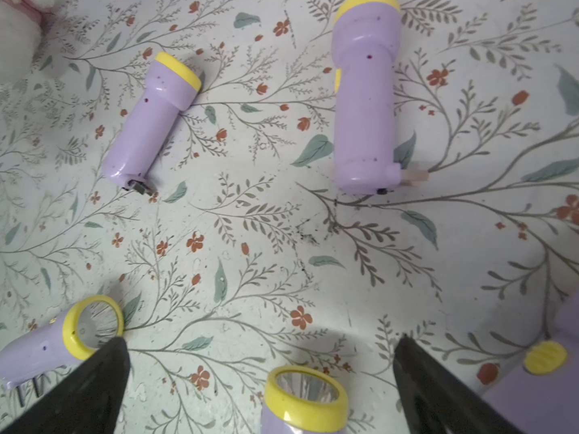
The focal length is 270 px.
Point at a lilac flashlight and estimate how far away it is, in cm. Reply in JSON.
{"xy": [172, 88], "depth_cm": 24.5}
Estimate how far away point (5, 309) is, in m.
0.311
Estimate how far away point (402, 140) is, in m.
0.189
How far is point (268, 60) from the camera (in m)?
0.254
